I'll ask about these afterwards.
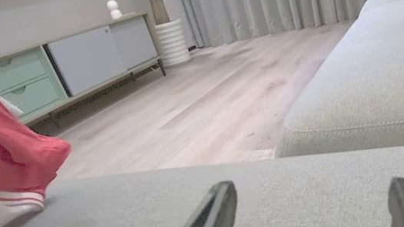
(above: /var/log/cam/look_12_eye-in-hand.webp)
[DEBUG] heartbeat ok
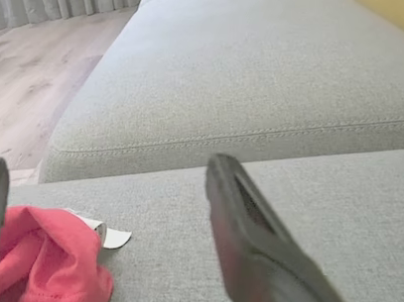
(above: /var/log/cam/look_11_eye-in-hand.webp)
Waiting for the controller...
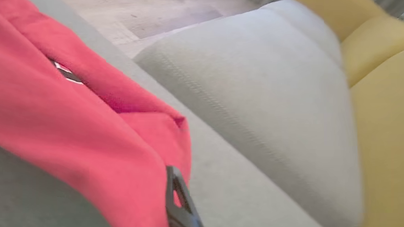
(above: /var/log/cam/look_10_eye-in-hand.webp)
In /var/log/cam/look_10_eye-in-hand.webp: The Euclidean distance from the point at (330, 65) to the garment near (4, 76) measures 1.26m.
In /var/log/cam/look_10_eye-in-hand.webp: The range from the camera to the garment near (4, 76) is 0.11m.
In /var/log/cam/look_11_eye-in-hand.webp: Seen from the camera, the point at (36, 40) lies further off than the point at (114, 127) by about 2.40m.
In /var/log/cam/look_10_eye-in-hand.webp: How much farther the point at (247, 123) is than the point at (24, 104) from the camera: 0.39m.
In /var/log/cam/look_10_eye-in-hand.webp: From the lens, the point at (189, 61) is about 0.51m away.
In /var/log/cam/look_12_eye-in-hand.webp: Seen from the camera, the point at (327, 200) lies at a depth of 0.28m.
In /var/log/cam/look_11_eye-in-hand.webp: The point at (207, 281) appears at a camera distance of 0.29m.
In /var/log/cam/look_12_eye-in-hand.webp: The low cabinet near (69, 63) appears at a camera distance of 2.55m.
